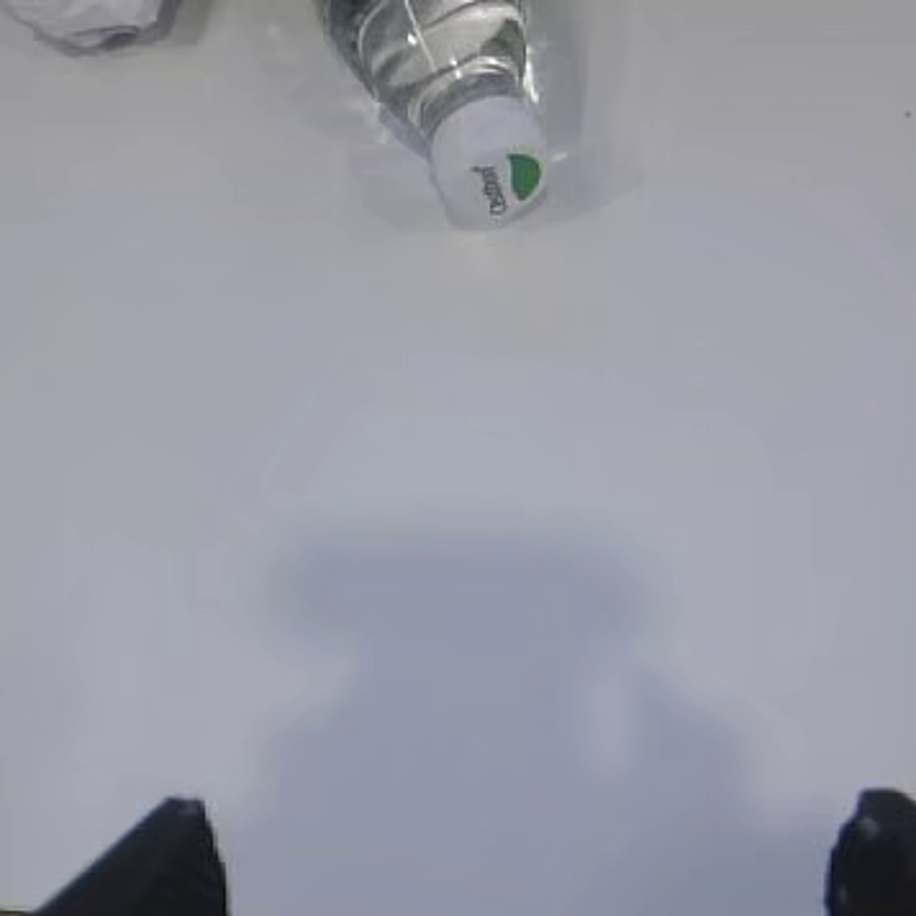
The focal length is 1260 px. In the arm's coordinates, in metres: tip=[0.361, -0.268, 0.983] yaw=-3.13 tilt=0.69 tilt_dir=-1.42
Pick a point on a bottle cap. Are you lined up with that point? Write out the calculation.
Bottle cap: at (488, 168)
Going straight down, the gripper lands at: (594, 869)
Offset right in the image ≈ -0.025 m
Offset up in the image ≈ 0.188 m
Image right, in the arm's axes = (cos(yaw), sin(yaw)) = (cos(-3.13), sin(-3.13)) = (-1.000, -0.012)
Image up, in the arm's axes = (-sin(yaw), cos(yaw)) = (0.012, -1.000)
Move = offset right × image right + offset up × image up = -0.025 × (-1.000, -0.012) + 0.188 × (0.012, -1.000) = (0.027, -0.188) m
Goal = tip + move = (0.361, -0.268) + (0.027, -0.188) = (0.388, -0.456) m
Length of the move = √(0.027² + (-0.188)²) = 0.190 m
Lined up (within 0.02 m)? 0.190 ≥ 0.02, so no
